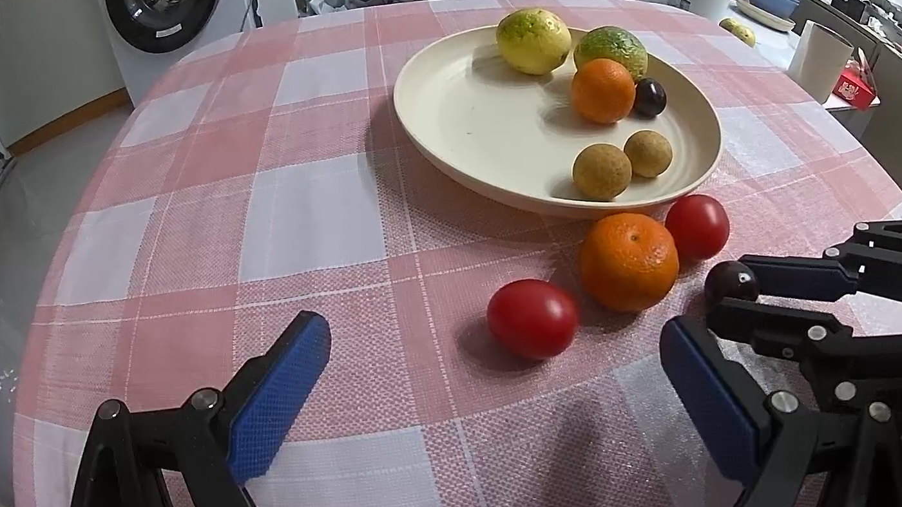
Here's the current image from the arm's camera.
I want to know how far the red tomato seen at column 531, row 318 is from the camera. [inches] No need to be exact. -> 5in
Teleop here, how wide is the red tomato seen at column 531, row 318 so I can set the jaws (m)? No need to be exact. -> 0.03m
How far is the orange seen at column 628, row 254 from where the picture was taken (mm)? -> 139mm
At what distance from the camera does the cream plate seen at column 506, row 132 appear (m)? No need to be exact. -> 0.23m
